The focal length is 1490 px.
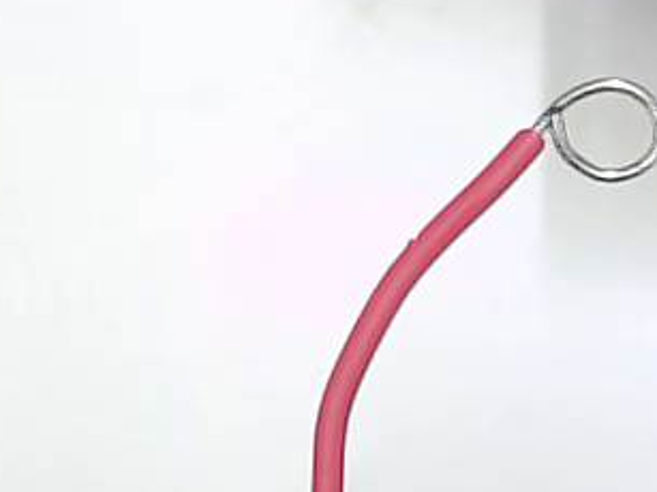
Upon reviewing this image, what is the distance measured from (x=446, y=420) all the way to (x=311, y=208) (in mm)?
56

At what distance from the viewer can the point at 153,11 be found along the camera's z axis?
0.34 m

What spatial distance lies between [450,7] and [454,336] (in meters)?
0.08

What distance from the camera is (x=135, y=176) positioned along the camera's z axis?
1.065 feet

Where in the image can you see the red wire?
(371, 347)

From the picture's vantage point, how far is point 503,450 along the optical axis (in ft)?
0.95

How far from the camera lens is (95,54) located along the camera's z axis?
0.34 m

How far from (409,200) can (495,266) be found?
24 mm

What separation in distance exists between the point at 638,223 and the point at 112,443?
0.12 meters

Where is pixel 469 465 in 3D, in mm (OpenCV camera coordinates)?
(28, 43, 290)

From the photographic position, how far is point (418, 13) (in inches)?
13.20

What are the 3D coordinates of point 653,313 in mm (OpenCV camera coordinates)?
(67, 14, 299)

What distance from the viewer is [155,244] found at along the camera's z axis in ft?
1.04

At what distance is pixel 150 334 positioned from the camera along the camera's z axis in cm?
30.8

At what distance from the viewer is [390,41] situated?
0.33 meters
